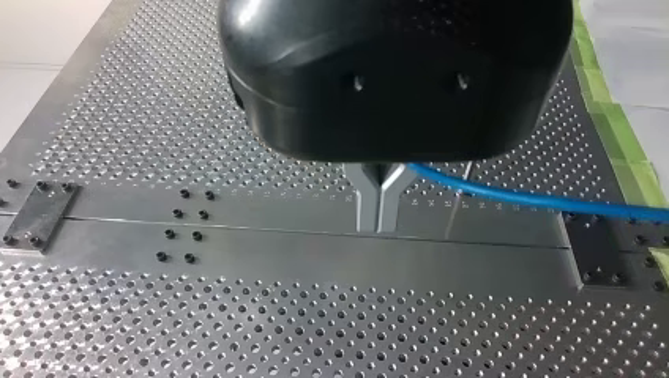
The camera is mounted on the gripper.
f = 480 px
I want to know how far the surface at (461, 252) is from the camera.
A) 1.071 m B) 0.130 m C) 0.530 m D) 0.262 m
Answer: C) 0.530 m
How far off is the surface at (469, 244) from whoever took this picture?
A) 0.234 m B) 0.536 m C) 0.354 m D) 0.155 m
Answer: B) 0.536 m
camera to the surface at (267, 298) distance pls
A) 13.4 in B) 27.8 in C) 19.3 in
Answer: C) 19.3 in
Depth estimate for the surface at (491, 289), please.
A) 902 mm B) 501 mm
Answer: B) 501 mm
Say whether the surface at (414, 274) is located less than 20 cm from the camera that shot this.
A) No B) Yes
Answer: A) No
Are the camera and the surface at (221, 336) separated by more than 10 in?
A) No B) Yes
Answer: B) Yes
